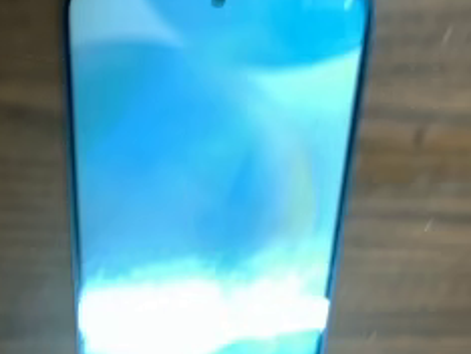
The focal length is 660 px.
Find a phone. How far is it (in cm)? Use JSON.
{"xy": [216, 59], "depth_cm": 16.2}
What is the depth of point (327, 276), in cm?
19.2
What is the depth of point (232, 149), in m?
0.173
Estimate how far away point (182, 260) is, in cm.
18.7
